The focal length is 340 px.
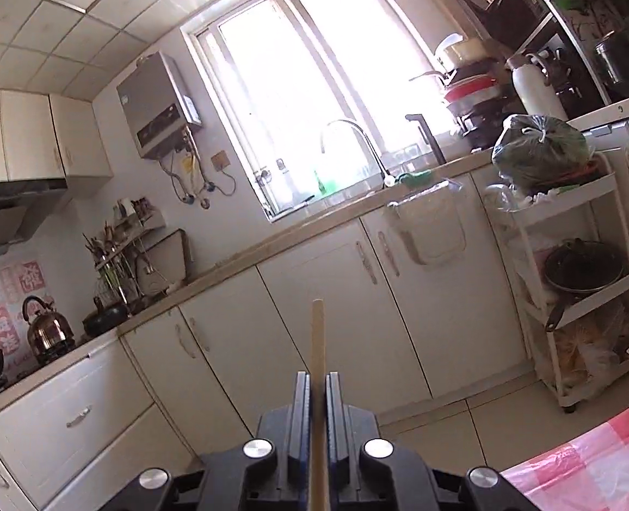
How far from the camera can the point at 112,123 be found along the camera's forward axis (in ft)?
5.65

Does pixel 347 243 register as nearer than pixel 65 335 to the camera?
Yes

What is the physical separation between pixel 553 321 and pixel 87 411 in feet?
4.95

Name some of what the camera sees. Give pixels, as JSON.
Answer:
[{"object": "chopstick", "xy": [317, 459]}]

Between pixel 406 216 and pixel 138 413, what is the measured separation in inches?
50.52

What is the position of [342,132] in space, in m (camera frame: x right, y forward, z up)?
(0.132, 1.544, 0.600)

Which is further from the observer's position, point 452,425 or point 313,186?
point 313,186

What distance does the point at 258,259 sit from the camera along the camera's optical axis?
108.9cm

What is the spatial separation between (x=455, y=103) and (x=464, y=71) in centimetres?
17.3

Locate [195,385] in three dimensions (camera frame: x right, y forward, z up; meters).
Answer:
(-0.488, 1.224, -0.516)

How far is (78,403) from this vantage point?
2.994ft

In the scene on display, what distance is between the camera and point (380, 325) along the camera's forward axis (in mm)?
1033

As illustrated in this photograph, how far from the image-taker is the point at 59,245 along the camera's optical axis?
1.62 metres

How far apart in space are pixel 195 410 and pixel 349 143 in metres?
1.40

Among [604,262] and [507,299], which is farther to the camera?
[507,299]

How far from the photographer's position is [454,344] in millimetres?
991

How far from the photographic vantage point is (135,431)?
1.09 metres

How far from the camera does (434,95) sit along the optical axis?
139.1 centimetres
